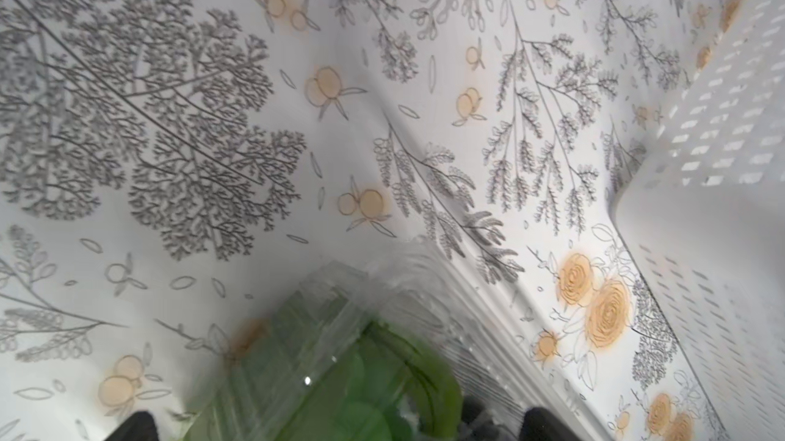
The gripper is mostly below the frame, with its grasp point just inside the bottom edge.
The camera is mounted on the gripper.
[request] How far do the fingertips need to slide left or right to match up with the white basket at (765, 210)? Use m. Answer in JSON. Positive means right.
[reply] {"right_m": 0.166}
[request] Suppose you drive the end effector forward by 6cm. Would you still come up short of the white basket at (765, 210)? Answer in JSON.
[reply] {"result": true}
